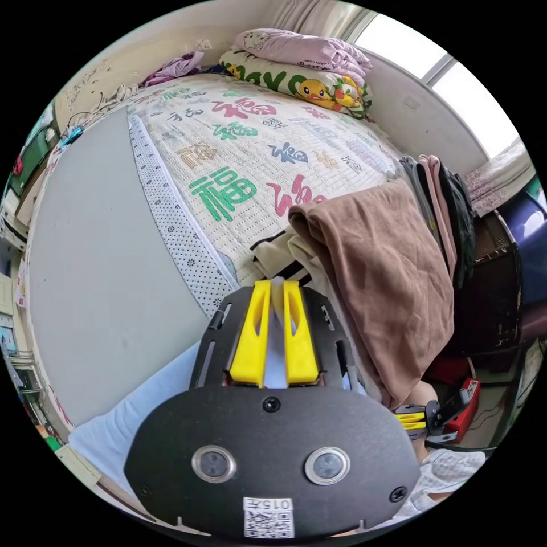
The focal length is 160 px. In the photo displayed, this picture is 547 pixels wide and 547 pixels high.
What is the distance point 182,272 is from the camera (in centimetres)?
17.3

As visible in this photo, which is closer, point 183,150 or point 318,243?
point 318,243

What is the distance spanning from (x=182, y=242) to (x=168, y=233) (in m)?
0.026

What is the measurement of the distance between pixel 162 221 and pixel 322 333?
0.788ft

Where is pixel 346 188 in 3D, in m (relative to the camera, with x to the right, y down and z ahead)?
(0.154, -0.201, 0.302)

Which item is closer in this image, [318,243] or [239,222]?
[318,243]

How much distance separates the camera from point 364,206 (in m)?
0.162

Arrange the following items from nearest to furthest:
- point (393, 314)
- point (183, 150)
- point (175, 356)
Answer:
1. point (175, 356)
2. point (393, 314)
3. point (183, 150)

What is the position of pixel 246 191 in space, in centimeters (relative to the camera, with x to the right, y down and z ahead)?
(-4.9, -14.0, 23.2)

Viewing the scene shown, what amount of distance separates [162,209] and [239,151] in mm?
190

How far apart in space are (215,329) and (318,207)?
0.133 m

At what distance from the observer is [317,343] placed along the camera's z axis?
0.073 metres

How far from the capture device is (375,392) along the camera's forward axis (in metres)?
0.178

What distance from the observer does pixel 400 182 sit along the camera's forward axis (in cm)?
21.2

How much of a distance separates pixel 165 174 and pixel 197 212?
0.392 ft

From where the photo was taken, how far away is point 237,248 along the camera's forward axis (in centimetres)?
20.8

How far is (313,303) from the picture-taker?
0.097 metres

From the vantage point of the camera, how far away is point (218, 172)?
0.756ft

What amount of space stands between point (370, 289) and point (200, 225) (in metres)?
0.236

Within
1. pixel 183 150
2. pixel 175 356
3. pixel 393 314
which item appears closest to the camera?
pixel 175 356

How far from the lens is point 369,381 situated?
0.596 feet

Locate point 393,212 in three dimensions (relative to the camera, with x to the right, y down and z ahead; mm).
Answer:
(171, -96, 185)
